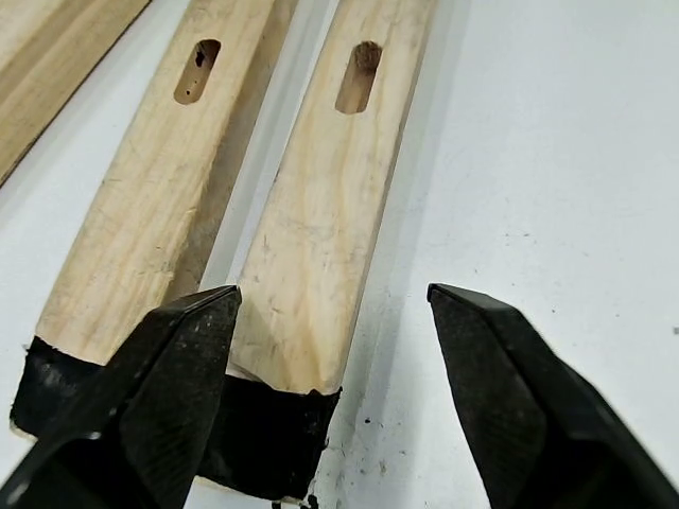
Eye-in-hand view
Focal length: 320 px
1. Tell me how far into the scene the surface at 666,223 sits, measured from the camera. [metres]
The surface at 666,223 is at a depth of 0.124 m.
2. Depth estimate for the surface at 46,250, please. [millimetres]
In camera coordinates, the surface at 46,250 has a depth of 144 mm.
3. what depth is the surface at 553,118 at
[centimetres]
Relative to the camera, the surface at 553,118 sits at a depth of 14.0 cm.
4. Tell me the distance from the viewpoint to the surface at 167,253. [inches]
The distance from the camera to the surface at 167,253 is 4.3 in.
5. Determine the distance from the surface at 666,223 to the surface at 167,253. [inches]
Between the surface at 666,223 and the surface at 167,253, the distance is 7.4 in.
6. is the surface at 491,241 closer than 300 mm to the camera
Yes
